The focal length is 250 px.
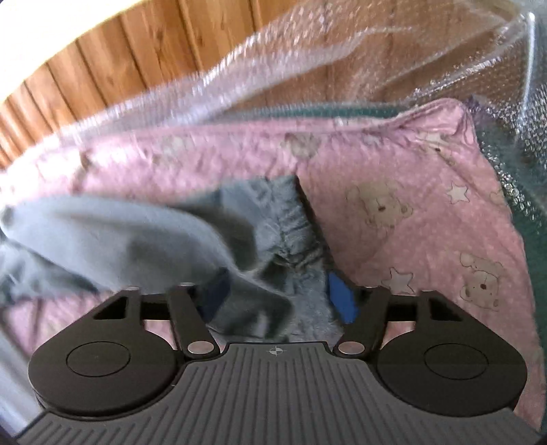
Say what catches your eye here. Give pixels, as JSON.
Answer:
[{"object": "gathered waistband", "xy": [293, 239]}, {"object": "sheet", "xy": [410, 191]}, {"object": "shorts", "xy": [113, 236]}]

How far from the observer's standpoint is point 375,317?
7.5 cm

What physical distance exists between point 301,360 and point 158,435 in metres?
0.038

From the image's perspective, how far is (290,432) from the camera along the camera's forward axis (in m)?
0.037

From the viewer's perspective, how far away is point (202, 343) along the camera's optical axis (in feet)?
0.205

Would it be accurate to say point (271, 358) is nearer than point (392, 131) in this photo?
Yes

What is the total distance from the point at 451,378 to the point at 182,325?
3.00 inches

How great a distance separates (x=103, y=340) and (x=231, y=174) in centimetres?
22.3

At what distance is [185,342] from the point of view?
63 millimetres

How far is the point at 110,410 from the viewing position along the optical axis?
1.40 inches

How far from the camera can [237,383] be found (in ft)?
0.162

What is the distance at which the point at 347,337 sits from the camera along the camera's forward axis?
0.215ft

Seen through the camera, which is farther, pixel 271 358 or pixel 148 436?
pixel 271 358

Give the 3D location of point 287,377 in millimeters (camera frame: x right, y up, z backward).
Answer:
(2, -32, -52)

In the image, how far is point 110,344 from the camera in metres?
0.055

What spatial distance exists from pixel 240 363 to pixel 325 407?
0.91 inches

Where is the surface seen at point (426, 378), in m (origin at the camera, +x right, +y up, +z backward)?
(0.035, -0.034, -0.046)

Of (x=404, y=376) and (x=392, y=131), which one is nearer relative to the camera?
(x=404, y=376)
